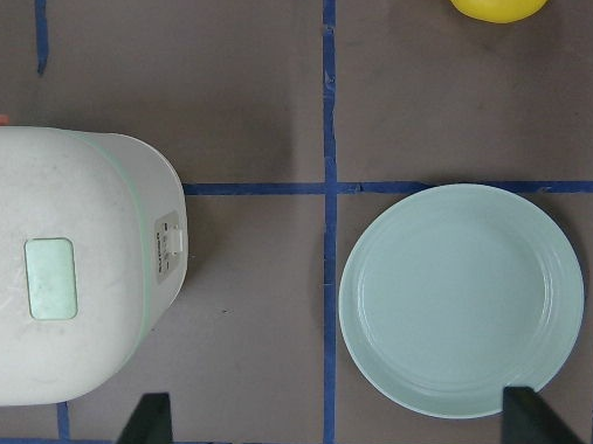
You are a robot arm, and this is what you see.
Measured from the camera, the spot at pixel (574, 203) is 18.2 in away.
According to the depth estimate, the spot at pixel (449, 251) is 18.4 in from the camera.
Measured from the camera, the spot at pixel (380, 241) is 18.1 in away.
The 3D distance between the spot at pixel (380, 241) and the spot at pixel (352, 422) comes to 6.8 in.
